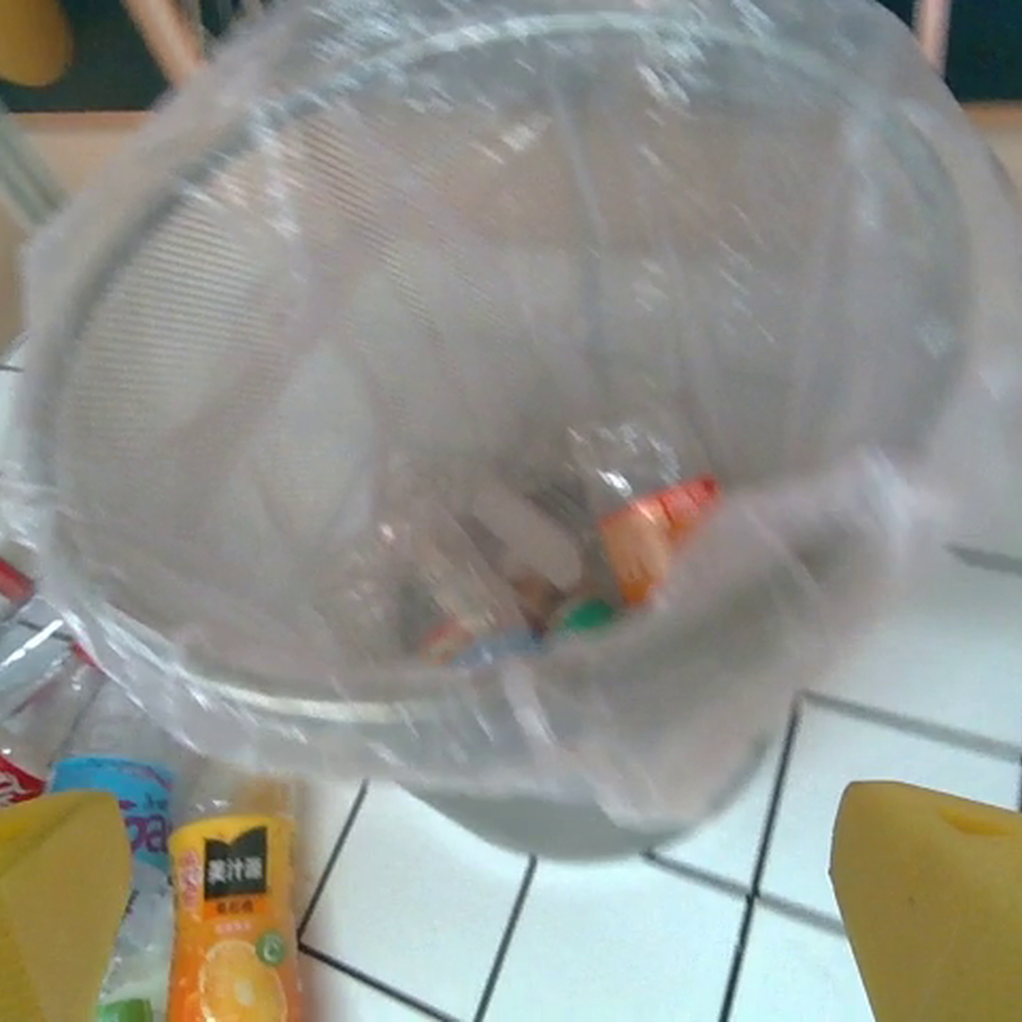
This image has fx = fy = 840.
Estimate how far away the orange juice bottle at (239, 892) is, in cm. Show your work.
True size ≈ 5.3 cm
Edges: (175, 892), (292, 892)
Size in pixels = 292 - 175 = 117 px
Distance from the camera = focal length · true size / size in pixels = 840 · 5.3 / 117 = 38.1 cm
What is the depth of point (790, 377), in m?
0.297
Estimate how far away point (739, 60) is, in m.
0.259
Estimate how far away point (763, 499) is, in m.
0.172
